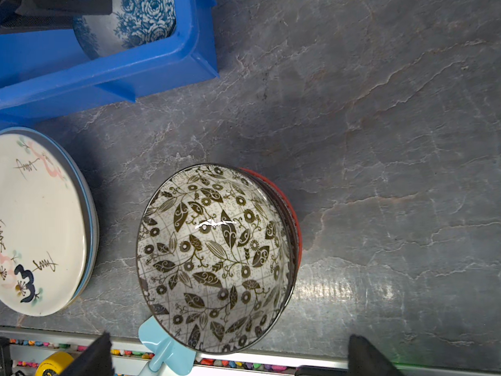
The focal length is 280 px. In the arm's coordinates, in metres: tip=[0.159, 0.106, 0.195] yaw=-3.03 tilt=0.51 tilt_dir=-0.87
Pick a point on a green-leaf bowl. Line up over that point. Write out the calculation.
Green-leaf bowl: pixel (215, 256)
Spot straight below the gripper: (271, 261)
Error right in the picture: about -0.050 m
Error up in the picture: about -0.004 m
Picture right, in the arm's axes = (cos(yaw), sin(yaw)) = (cos(-3.03), sin(-3.03)) = (-0.994, -0.111)
Picture up, in the arm's axes = (-sin(yaw), cos(yaw)) = (0.111, -0.994)
Move = error right * picture right + error up * picture up = -0.050 * (-0.994, -0.111) + (-0.004) * (0.111, -0.994) = (0.049, 0.010) m
New position = tip + move = (0.159, 0.106) + (0.049, 0.010) = (0.208, 0.116) m
Length of the move = sqrt(0.049^2 + 0.010^2) = 0.050 m
Lined up before moving (within 0.02 m)? 0.050 >= 0.02, so no
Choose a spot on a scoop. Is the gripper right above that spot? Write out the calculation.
Scoop: pixel (160, 354)
Spot straight below the gripper: (271, 261)
Error right in the picture: about -0.136 m
Error up in the picture: about -0.129 m
Picture right, in the arm's axes = (cos(yaw), sin(yaw)) = (cos(-3.03), sin(-3.03)) = (-0.994, -0.111)
Picture up, in the arm's axes = (-sin(yaw), cos(yaw)) = (0.111, -0.994)
Move = error right * picture right + error up * picture up = -0.136 * (-0.994, -0.111) + (-0.129) * (0.111, -0.994) = (0.121, 0.143) m
New position = tip + move = (0.159, 0.106) + (0.121, 0.143) = (0.280, 0.249) m
Length of the move = sqrt(0.121^2 + 0.143^2) = 0.187 m
Lined up (within 0.02 m)? 0.187 >= 0.02, so no
